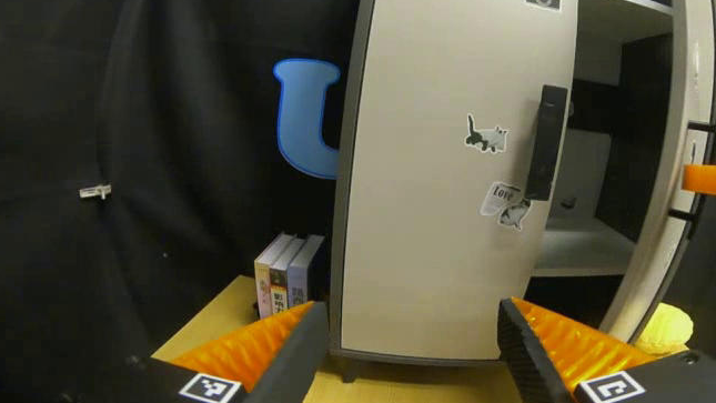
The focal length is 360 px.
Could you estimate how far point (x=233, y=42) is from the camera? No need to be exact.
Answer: 0.75 metres
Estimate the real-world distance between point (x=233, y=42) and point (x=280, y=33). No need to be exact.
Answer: 0.12 metres
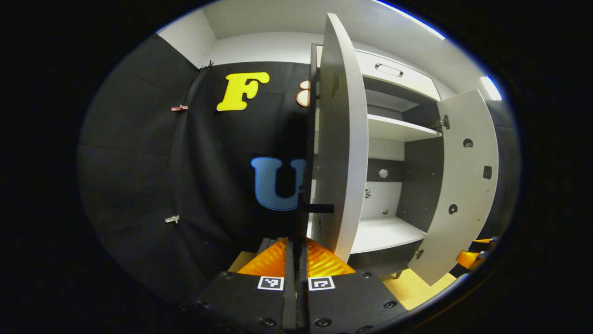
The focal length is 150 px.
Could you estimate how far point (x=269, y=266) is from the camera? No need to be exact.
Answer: 0.08 metres
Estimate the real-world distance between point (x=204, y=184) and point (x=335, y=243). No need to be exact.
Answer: 0.78 metres
